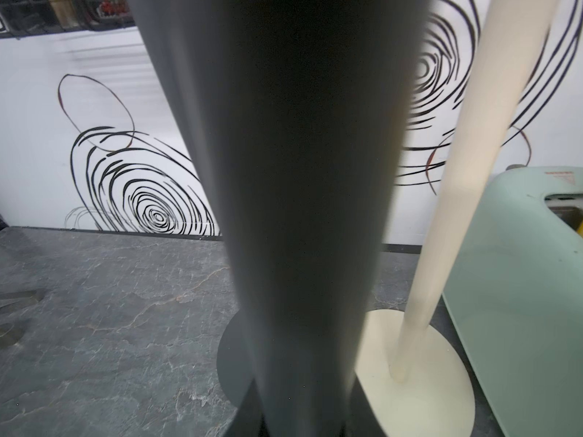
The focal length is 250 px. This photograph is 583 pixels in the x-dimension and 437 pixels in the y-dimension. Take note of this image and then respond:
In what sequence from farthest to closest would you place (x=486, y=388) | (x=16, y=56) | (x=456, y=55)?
(x=16, y=56), (x=456, y=55), (x=486, y=388)

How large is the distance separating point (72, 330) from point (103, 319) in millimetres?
38

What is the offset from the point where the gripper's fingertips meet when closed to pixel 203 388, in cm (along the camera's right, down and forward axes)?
(-10.3, 12.6, 18.3)

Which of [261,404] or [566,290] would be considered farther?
[566,290]

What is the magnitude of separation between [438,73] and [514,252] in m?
0.203

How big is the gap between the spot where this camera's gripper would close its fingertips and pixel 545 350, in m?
0.188

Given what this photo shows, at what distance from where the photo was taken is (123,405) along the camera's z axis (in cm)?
27.7

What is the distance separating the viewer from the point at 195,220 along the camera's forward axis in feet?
1.642

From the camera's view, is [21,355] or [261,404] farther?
[21,355]

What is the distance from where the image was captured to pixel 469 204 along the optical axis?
0.387 feet

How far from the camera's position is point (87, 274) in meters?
0.439

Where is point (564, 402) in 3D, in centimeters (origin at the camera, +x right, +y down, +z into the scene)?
(17.8, 11.1, 15.0)

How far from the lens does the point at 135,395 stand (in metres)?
0.282

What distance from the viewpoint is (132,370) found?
304mm

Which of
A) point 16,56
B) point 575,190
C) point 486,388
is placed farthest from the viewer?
point 16,56

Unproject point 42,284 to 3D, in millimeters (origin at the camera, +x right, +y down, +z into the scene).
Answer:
(-418, 105, 433)

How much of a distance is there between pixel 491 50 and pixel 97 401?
42.7 cm

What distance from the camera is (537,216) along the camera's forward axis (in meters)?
0.174

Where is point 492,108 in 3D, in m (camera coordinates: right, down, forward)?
(0.079, -0.040, 0.092)

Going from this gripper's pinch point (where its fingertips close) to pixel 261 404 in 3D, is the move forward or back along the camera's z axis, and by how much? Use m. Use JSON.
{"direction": "back", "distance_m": 0.034}

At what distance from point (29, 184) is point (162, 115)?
1.269 ft

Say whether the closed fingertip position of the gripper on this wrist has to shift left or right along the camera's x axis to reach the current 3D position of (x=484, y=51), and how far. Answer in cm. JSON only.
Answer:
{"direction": "right", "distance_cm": 6.5}

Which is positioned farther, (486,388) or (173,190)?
(173,190)

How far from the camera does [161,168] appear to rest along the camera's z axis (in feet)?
1.467

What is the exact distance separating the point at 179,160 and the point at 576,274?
1.580ft

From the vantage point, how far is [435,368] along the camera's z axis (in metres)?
0.254

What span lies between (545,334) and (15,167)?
32.54 inches
